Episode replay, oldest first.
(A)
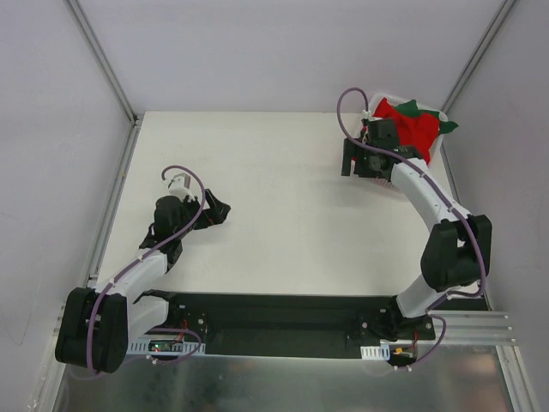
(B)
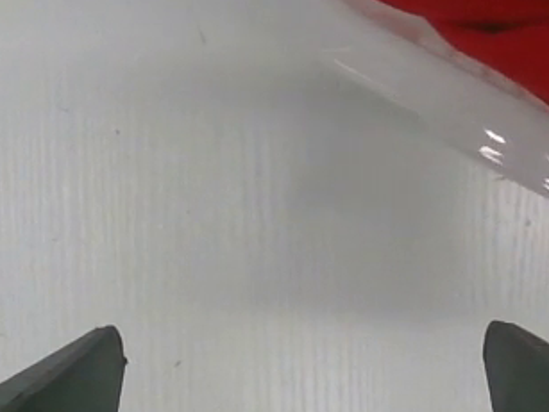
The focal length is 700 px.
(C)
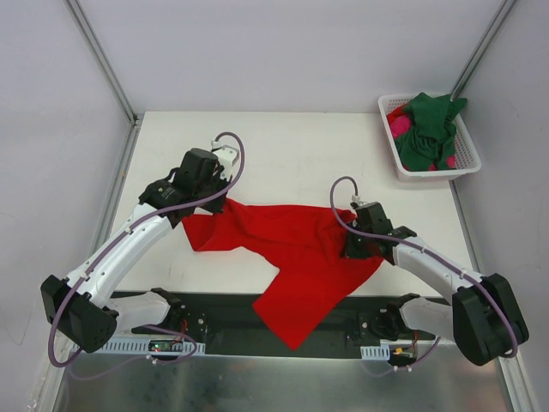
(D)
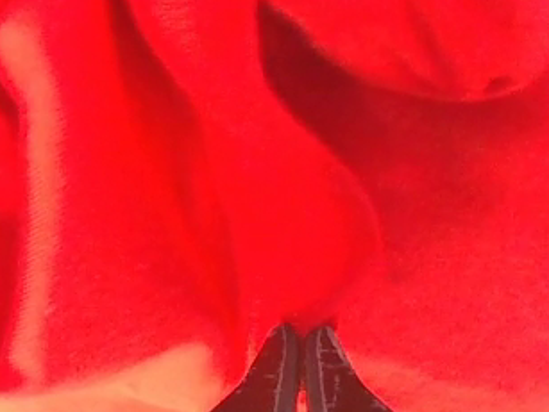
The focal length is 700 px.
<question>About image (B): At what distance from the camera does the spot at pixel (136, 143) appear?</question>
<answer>Around 11.3 inches.</answer>
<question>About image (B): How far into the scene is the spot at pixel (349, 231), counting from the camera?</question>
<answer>About 11.0 inches.</answer>
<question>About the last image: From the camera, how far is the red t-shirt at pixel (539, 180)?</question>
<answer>Approximately 5.0 inches.</answer>
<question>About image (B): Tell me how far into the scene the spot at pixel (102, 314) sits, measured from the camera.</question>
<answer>11.8 inches, roughly.</answer>
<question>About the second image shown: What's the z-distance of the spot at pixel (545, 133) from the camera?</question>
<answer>The depth is 10.3 inches.</answer>
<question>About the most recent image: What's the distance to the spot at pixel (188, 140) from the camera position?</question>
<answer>Maybe 5.1 inches.</answer>
